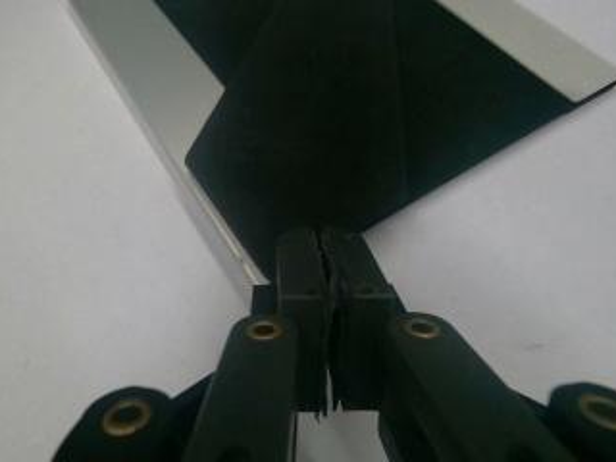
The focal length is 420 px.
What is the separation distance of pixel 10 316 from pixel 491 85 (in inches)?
6.96

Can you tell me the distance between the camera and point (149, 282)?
11.5 centimetres

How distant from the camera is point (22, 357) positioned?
10.2 cm

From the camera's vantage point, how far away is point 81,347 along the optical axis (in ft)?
0.34

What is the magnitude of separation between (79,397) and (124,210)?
2.13 inches

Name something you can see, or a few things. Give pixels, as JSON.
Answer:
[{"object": "mirror", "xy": [335, 116]}]

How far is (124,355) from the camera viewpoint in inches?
4.11

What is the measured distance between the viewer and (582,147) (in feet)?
0.50

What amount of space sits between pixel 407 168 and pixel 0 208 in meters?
0.13

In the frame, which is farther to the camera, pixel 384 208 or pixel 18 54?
pixel 18 54

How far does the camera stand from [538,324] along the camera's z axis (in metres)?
0.12

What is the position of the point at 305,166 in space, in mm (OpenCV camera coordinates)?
(-1, -19, 121)

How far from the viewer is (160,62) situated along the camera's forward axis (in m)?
0.16

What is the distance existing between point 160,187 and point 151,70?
0.183ft

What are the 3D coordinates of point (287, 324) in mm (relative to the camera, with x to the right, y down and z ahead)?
(-3, 15, 69)

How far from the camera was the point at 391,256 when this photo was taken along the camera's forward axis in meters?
0.12

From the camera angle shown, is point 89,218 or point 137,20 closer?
point 89,218

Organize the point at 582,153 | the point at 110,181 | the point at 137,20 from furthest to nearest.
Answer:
the point at 137,20 → the point at 582,153 → the point at 110,181
